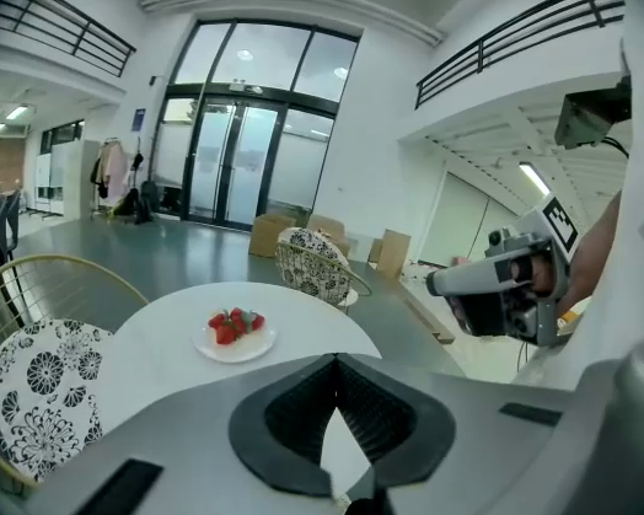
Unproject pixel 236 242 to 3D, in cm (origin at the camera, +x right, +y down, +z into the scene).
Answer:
(-142.0, -25.2, 296.4)

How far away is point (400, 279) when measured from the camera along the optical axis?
139.13 inches

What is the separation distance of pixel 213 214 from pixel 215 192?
0.430 meters

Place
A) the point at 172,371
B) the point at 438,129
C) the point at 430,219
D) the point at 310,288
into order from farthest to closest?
the point at 430,219
the point at 438,129
the point at 310,288
the point at 172,371

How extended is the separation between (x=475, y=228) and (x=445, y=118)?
311.1 centimetres

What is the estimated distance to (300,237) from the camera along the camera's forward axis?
699mm

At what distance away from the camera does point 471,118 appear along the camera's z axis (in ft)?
5.081

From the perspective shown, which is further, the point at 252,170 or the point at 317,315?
the point at 252,170

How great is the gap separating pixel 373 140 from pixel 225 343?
11.987 feet

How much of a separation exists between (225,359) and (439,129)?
336.9 cm

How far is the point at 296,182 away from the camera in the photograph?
3.308 meters

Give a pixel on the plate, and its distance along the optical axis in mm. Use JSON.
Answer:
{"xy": [236, 345], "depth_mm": 269}

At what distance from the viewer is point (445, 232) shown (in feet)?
12.211

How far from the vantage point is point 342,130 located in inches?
114.07

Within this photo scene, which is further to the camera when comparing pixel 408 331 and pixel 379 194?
pixel 379 194

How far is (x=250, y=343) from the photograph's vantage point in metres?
0.282

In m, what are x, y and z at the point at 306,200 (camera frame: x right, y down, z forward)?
(-0.292, -1.066, 3.433)

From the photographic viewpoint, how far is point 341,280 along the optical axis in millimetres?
708
